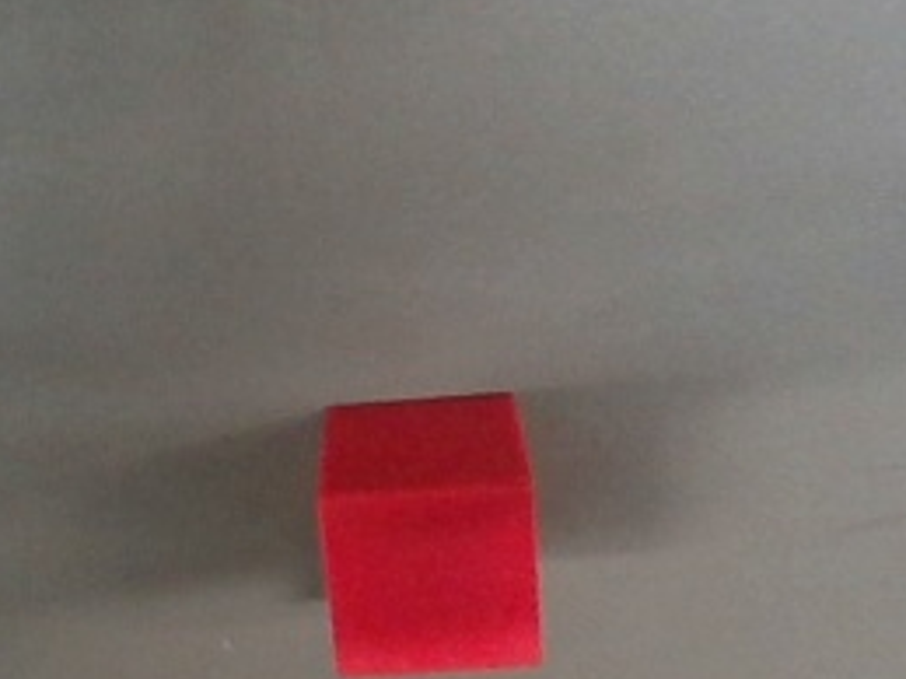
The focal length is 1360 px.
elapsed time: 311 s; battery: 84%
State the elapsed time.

The elapsed time is 311 s.

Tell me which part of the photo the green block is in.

The block is red, at the bottom centre.

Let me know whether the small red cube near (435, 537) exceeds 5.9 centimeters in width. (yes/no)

No

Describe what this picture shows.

A red block sits on a plain grey surface, with soft shadows on either side of it.

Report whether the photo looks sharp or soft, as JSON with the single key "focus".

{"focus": "soft"}

